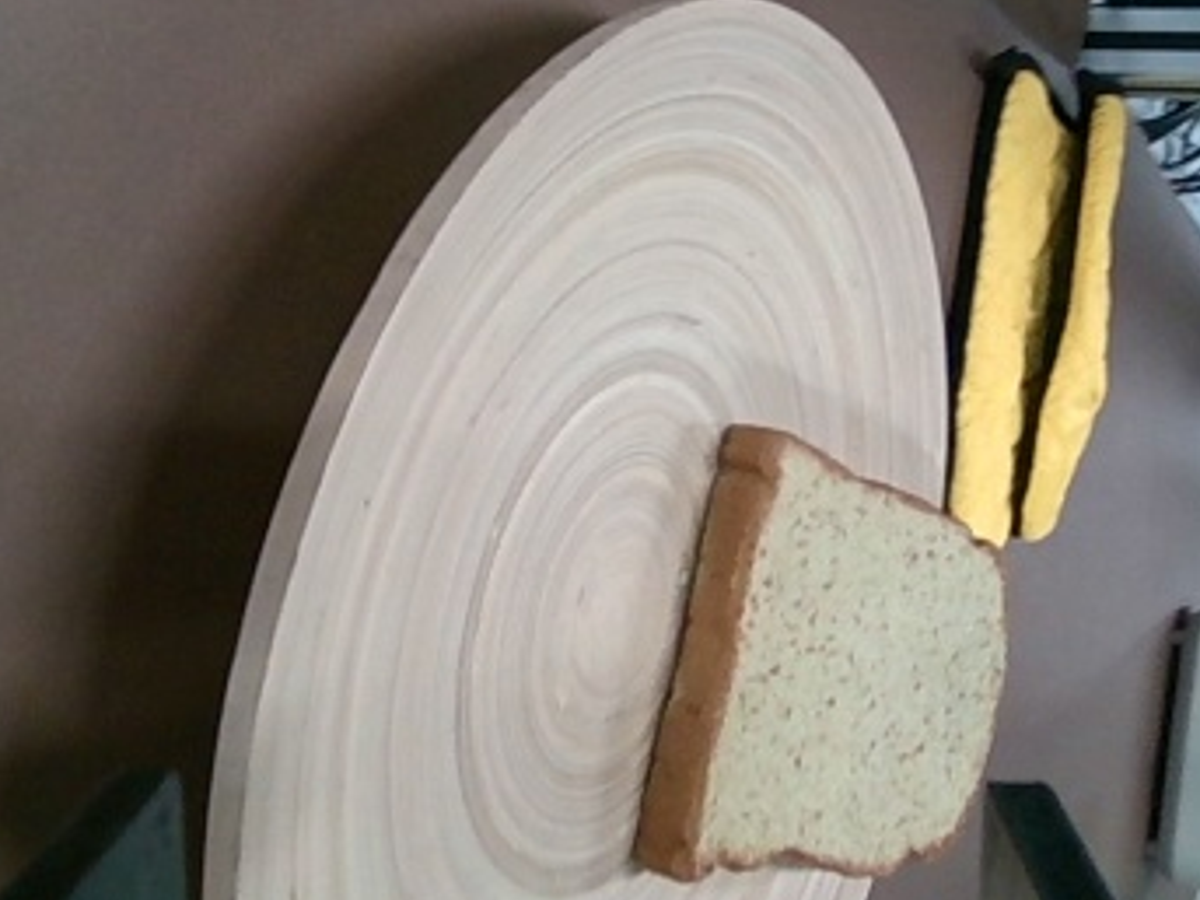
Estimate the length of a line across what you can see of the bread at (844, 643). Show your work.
True span ≈ 10.6 cm
Edges: (797, 859), (879, 486)
Apparent span = √((879 - 797)² + (859 - 486)²) = 382 px
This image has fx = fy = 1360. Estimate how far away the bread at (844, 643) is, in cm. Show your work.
Distance = focal length · true span / apparent span = 1360 · 10.6 / 382 = 37.7 cm
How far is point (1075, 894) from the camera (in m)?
0.12
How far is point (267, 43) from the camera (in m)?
0.24
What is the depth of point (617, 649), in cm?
34.1
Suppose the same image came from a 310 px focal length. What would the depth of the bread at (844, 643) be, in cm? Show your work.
Distance = focal length · true span / apparent span = 310 · 10.6 / 382 = 8.6 cm
